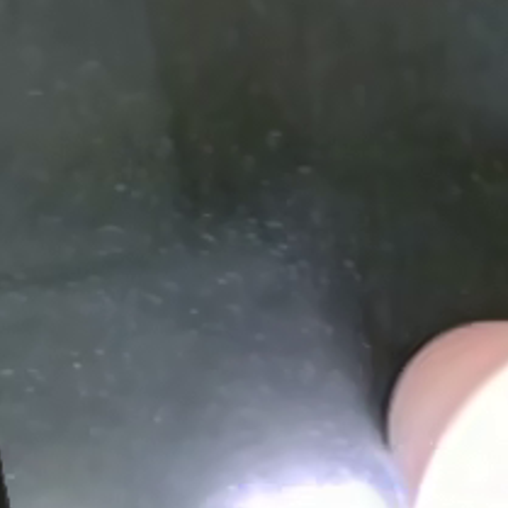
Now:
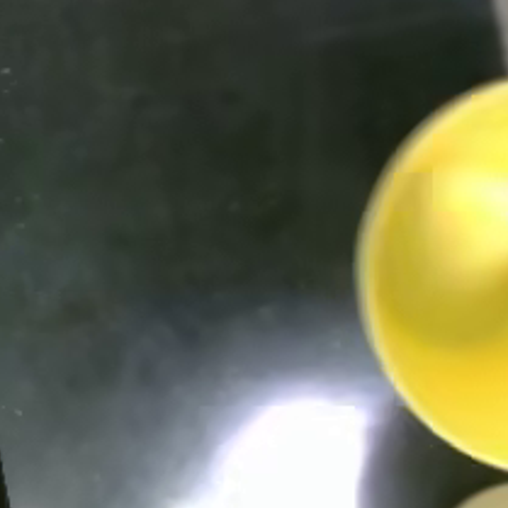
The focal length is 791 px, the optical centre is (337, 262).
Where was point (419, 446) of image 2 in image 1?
out of view
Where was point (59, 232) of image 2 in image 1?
out of view
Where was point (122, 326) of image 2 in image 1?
out of view
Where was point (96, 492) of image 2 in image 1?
out of view
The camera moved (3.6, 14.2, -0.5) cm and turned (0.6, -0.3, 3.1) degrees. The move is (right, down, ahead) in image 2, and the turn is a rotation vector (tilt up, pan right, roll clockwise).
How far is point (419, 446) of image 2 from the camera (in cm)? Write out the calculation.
Same point in image 1: out of view, so can't triangulate
Depth by eye: about 23.8 cm
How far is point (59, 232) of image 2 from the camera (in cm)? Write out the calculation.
Same point in image 1: out of view, so can't triangulate
Depth by eye: about 22.4 cm
